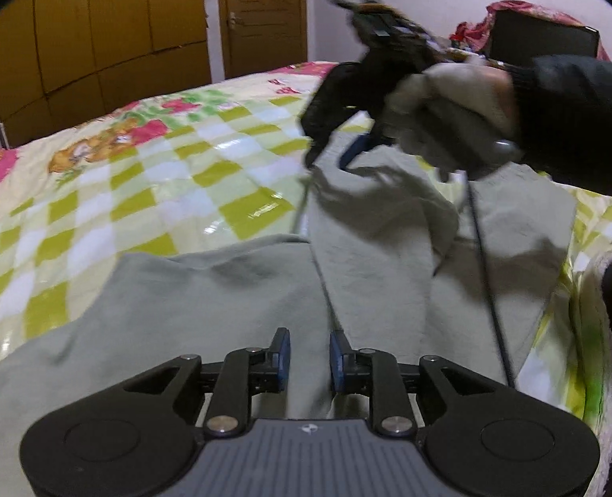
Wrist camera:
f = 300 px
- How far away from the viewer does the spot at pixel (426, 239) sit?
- 8.5 inches
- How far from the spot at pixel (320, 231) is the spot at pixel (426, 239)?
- 3.2 inches
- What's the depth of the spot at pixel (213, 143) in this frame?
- 16.7 inches
